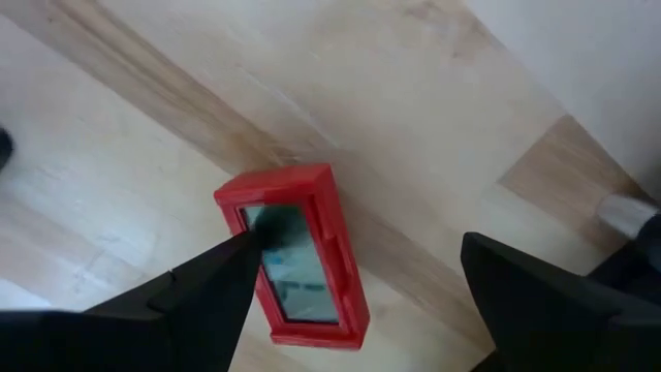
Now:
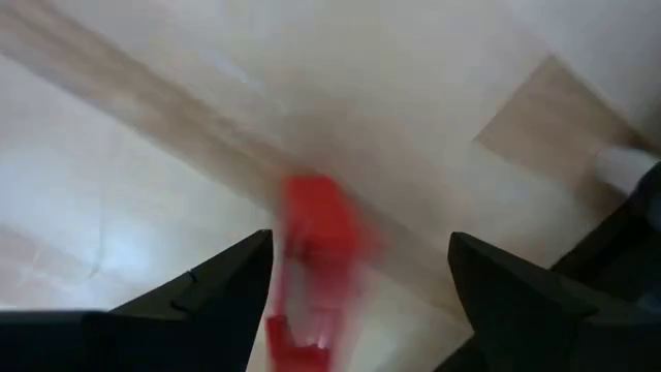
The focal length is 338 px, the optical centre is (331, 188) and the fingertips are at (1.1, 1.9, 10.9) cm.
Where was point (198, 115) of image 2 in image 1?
[258, 141]
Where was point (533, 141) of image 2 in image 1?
[547, 185]
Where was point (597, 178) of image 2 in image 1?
[602, 220]
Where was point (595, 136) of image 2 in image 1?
[601, 185]
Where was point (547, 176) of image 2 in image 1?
[556, 215]
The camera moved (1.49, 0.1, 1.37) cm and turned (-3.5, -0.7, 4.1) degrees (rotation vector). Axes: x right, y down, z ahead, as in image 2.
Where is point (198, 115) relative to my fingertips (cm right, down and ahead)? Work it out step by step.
Match in image 1: (258, 141)
Lens distortion: small
Without the rotation = (258, 141) rotated by (3.5, 0.7, -4.1) degrees = (258, 125)
Shift in x = 258 - 198 = 60 px
Pixels from centre = 258 - 331 = -73 px
Depth = (focal length · move right - pixels from centre · move ahead) / shift = (338 · 1.49 - (-73) · 1.37) / 60 = (503.62 - (-100.01)) / 60 = 603.63 / 60 = 10.1 cm
Right of the camera = (x - centre x) · depth / focal length = (198 - 331) · 10.1 / 338 = -4.0 cm
Down from the camera = (y - centre y) · depth / focal length = (115 - 188) · 10.1 / 338 = -2.2 cm
Offset = (right, down, depth) - fingertips = (-4.0, -2.2, 10.1) - (1.1, 1.9, 10.9) = (-5.1, -4.1, -0.8) cm
Between the fingers? no
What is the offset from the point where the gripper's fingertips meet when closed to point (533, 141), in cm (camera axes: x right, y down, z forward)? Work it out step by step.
Match in image 1: (547, 185)
Lens distortion: small
Without the rotation = (547, 185) rotated by (3.5, 0.7, -4.1) degrees = (552, 148)
Shift in x = 552 - 533 = 19 px
Pixels from centre = 552 - 331 = 221 px
Depth = (focal length · move right - pixels from centre · move ahead) / shift = (338 · 1.49 - 221 · 1.37) / 19 = (503.62 - 302.77) / 19 = 200.85 / 19 = 10.6 cm
Right of the camera = (x - centre x) · depth / focal length = (533 - 331) · 10.6 / 338 = 6.3 cm
Down from the camera = (y - centre y) · depth / focal length = (141 - 188) · 10.6 / 338 = -1.5 cm
Offset = (right, down, depth) - fingertips = (6.3, -1.5, 10.6) - (1.1, 1.9, 10.9) = (5.2, -3.4, -0.3) cm
Between the fingers? no
